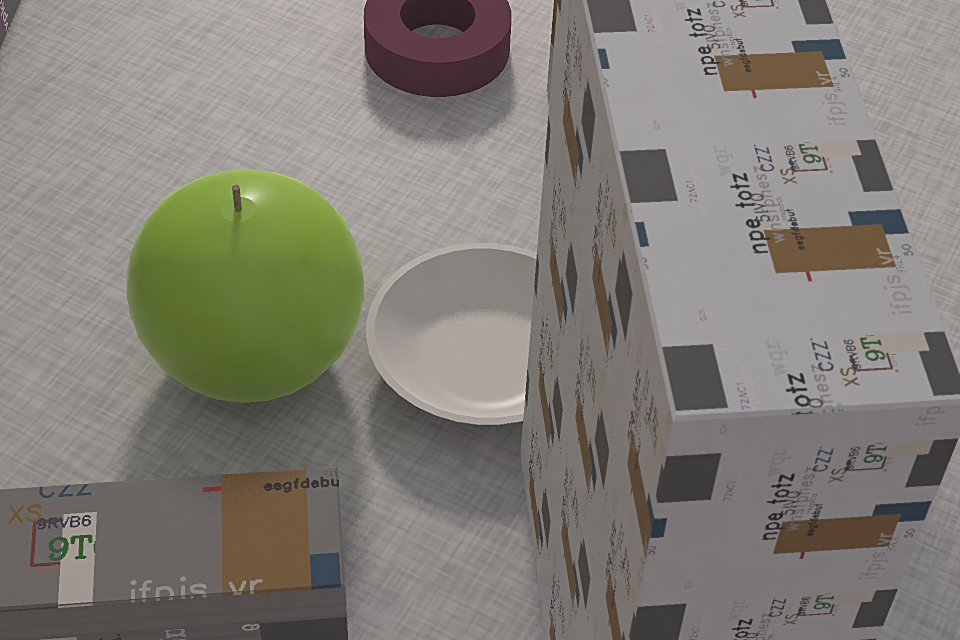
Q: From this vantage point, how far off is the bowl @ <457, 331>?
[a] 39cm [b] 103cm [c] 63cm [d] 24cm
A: c
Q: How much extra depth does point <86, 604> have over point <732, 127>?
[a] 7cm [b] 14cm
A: b
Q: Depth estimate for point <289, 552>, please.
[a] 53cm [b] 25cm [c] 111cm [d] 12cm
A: a
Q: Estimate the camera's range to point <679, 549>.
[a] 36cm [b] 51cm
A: a
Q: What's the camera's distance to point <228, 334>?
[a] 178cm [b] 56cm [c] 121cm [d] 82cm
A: b
